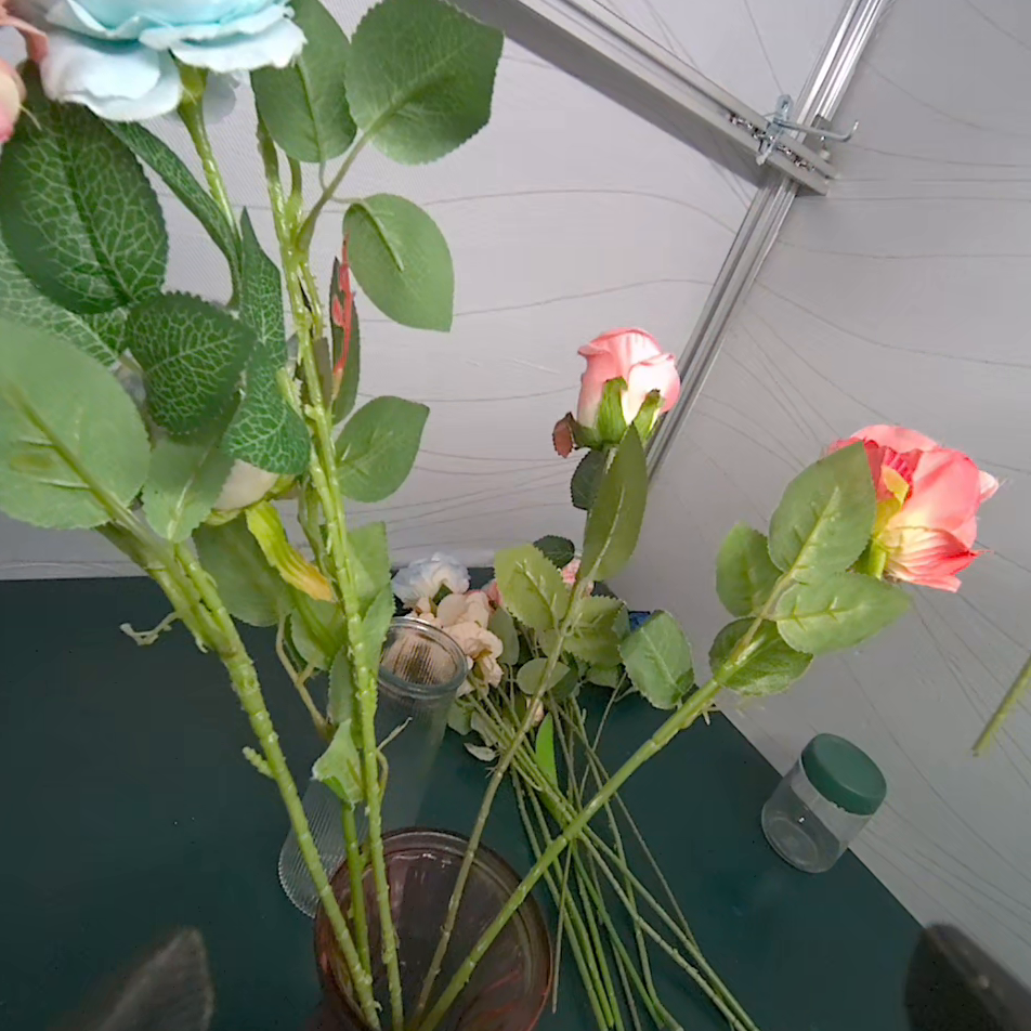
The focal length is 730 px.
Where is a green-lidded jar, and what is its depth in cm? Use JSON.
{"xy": [829, 794], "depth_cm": 69.8}
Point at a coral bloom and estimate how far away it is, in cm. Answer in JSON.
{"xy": [929, 483], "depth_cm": 30.7}
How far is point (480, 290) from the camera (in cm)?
74.7
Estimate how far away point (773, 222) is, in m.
0.908
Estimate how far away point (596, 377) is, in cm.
36.6
